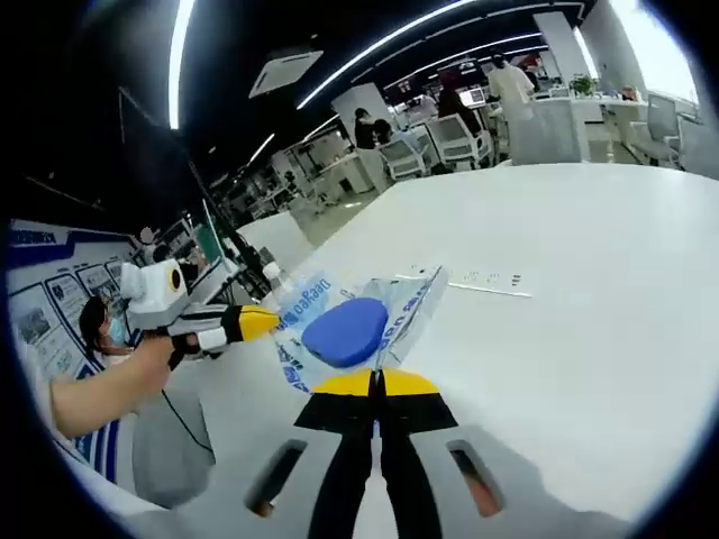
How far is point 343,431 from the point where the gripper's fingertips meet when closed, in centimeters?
7.2

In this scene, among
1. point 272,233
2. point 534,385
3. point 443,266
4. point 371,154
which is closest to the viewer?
point 534,385

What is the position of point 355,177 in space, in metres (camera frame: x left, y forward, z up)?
(0.286, 4.380, 1.665)

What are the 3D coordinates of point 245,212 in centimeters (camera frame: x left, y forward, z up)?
(304.2, 510.8, 124.3)

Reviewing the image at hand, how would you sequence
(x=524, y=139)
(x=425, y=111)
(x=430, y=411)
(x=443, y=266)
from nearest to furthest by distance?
(x=430, y=411) < (x=443, y=266) < (x=524, y=139) < (x=425, y=111)

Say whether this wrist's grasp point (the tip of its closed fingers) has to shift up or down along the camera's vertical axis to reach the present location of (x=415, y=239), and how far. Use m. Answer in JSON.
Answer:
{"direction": "up", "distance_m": 0.118}

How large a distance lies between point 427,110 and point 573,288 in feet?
11.777

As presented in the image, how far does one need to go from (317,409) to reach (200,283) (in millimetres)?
1034

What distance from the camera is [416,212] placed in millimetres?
747

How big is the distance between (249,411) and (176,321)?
0.287 meters

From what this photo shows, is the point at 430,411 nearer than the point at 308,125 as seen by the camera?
Yes

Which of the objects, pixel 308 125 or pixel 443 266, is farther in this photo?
pixel 308 125

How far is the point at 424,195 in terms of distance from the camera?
836mm

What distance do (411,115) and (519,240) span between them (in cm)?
348.0

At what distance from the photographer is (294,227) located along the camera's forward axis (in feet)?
7.287

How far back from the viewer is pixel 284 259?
2150 millimetres

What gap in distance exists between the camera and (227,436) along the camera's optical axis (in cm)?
31.4

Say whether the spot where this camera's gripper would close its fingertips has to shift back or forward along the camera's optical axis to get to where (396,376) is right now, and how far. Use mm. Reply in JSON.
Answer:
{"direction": "back", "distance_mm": 33}

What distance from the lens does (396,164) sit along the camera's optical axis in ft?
9.186

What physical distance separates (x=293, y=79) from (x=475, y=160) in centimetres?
305.3

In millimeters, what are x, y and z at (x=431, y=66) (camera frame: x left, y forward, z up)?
(-1471, 4048, 4710)

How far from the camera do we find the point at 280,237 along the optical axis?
2125 millimetres

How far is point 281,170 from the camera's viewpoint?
514.2 centimetres

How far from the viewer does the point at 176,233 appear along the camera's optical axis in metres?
3.879

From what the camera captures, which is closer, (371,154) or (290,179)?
(371,154)

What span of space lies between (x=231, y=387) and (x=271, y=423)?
0.197 meters

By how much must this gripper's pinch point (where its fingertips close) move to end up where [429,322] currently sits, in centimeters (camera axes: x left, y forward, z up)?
(-8.6, 24.3, -4.1)
